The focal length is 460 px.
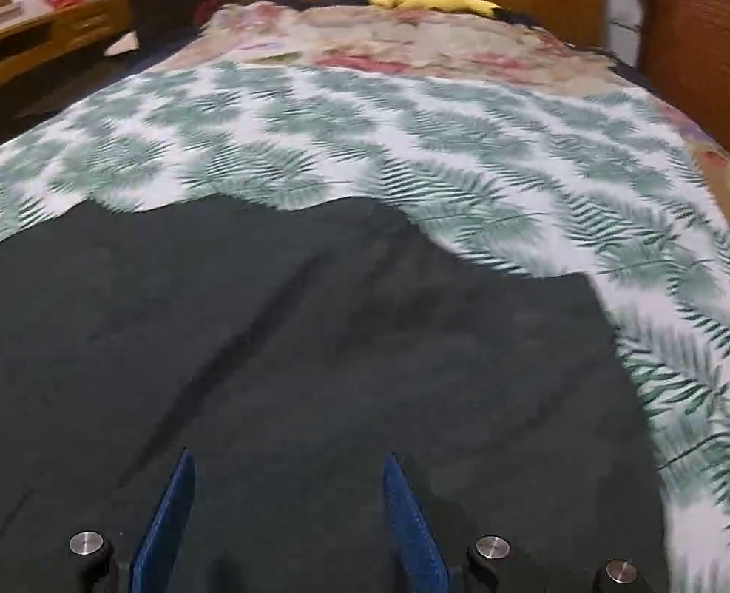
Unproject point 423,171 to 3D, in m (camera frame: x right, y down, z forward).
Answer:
(0.067, -0.136, 0.486)

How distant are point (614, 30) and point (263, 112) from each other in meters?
1.734

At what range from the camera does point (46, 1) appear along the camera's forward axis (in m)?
1.275

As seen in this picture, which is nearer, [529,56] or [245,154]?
[245,154]

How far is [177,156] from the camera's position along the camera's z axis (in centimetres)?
52.2

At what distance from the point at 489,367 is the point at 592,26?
185.9cm

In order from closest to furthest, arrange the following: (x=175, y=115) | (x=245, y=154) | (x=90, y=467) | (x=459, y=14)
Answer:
(x=90, y=467) < (x=245, y=154) < (x=175, y=115) < (x=459, y=14)

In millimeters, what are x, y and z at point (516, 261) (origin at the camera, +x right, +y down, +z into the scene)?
(127, -31, 364)

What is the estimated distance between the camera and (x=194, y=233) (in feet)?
1.117

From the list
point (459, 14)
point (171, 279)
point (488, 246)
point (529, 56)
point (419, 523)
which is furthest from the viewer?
point (459, 14)

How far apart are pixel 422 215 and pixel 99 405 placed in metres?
0.312

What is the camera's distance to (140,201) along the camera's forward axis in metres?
0.435

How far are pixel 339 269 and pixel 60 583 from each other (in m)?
0.241

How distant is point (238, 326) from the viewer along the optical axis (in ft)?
0.822

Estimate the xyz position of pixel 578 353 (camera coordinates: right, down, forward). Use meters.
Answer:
(0.135, 0.032, 0.261)

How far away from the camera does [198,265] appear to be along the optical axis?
0.294 meters

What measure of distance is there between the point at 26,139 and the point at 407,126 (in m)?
0.684

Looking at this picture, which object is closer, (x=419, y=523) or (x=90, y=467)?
(x=419, y=523)

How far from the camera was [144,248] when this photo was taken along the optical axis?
324 mm

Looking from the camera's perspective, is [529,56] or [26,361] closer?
[26,361]

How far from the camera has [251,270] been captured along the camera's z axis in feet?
0.930

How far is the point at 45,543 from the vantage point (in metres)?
0.148

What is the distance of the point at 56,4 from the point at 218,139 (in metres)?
1.647
